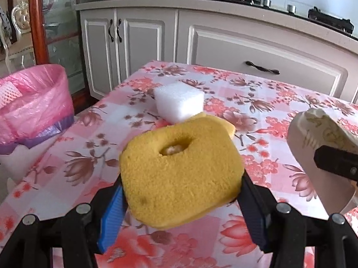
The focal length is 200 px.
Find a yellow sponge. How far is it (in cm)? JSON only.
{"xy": [181, 175], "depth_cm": 9.6}
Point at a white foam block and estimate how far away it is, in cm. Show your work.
Position in the image: (180, 101)
Opposite edges: (156, 108), (204, 94)
Size in pixels = √((204 − 156)² + (108 − 94)²) = 50 px
Real size ≈ 8.4 cm
Distance = focal length × real size ÷ size in pixels = 200 × 8.4 ÷ 50 = 33.6 cm
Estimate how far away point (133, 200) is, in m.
0.09
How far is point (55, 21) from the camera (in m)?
1.04
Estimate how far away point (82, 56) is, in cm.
134.2
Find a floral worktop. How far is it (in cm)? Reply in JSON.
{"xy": [281, 114], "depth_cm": 38.8}
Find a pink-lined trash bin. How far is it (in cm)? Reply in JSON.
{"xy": [22, 108], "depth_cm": 23.0}
